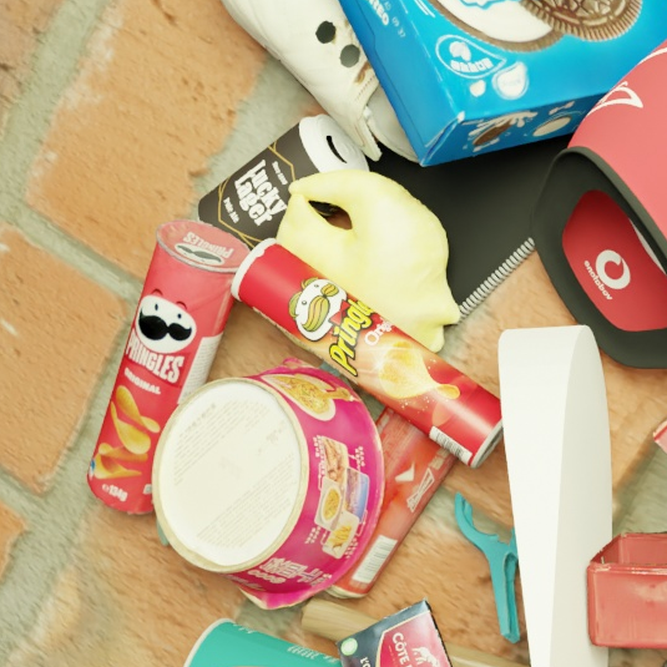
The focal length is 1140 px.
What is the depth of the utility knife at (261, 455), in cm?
90.1
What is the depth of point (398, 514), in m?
0.827
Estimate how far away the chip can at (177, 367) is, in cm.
88.8
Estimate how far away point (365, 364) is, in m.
0.781
